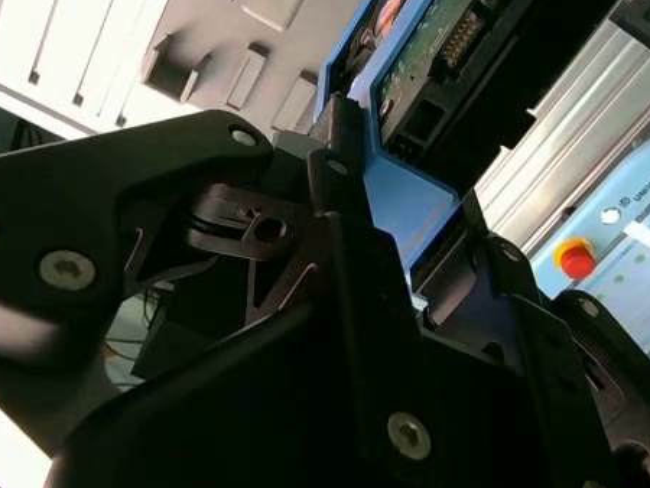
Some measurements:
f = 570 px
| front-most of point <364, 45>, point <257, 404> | Point <257, 404>. |
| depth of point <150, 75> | 44.8cm. |
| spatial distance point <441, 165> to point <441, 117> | 1.2cm. |
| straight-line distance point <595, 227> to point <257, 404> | 50.0cm. |
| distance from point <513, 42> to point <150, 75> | 38.1cm. |
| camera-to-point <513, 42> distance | 12.4cm. |
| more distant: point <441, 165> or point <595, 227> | Point <595, 227>. |
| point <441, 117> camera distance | 13.6cm. |
